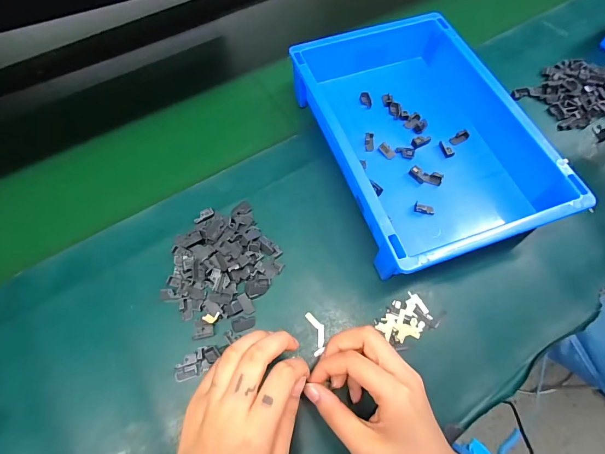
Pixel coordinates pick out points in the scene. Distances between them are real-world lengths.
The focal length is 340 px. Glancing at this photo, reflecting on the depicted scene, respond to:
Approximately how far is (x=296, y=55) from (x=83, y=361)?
40.2 centimetres

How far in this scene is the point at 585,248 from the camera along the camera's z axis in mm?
384

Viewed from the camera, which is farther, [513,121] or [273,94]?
[273,94]

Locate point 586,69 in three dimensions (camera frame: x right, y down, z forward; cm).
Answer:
(39.0, -21.6, 46.4)

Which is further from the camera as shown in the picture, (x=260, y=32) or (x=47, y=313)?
(x=260, y=32)

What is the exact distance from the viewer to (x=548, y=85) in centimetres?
46.1

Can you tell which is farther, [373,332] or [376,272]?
[376,272]

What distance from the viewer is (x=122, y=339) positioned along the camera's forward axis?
1.088 feet

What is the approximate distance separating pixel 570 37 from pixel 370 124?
14.69 inches

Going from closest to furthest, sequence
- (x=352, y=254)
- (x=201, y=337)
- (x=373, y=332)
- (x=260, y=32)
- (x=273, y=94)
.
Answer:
(x=373, y=332) < (x=201, y=337) < (x=352, y=254) < (x=273, y=94) < (x=260, y=32)

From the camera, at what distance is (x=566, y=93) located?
17.87 inches

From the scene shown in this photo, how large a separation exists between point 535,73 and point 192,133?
0.49 m

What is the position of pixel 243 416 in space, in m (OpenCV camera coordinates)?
(-0.041, 0.130, 0.230)

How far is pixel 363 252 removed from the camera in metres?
0.36

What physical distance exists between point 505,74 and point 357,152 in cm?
26.9

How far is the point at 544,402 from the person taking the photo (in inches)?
37.69

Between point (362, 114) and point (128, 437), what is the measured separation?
0.43 m

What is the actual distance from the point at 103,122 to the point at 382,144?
0.43 m

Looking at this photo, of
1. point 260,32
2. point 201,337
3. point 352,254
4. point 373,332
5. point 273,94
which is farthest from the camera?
point 260,32

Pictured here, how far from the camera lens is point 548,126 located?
0.45 metres

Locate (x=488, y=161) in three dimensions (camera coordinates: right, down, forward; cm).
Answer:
(22.0, -7.8, 39.8)

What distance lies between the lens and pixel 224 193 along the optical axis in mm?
393

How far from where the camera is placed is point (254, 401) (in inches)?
9.26
